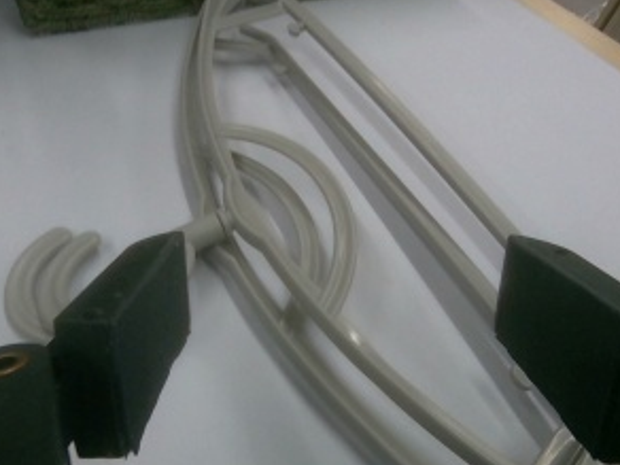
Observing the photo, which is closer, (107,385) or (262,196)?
(107,385)

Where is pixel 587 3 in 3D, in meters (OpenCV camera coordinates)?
(1.205, -0.999, 2.012)

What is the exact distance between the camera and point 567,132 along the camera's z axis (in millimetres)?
320

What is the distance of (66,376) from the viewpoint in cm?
6.7

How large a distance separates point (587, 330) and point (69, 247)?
0.661 ft

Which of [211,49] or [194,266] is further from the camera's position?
[211,49]

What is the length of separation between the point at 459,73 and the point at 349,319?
9.23 inches

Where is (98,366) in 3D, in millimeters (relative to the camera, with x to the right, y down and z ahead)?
(-31, 19, 66)

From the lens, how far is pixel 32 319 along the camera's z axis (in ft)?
0.604

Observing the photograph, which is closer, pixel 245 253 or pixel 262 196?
pixel 245 253

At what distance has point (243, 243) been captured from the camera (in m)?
0.224

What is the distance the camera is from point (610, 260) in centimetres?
25.1

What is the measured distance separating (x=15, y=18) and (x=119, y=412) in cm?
35.1

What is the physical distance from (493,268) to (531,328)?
15.5cm

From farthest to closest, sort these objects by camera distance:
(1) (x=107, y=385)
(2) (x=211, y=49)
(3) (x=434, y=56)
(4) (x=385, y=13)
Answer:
(4) (x=385, y=13), (3) (x=434, y=56), (2) (x=211, y=49), (1) (x=107, y=385)

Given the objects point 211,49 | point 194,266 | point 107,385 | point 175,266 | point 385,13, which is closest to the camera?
point 107,385

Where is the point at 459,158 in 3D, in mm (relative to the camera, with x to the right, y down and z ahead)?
(93, -46, 288)

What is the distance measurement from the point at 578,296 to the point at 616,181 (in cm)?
26.4

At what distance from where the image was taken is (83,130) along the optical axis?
10.14 inches

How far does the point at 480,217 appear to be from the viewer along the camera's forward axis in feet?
0.826

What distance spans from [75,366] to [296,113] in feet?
0.811

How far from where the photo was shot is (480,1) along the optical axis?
0.438 metres

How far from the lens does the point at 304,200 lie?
9.79 inches
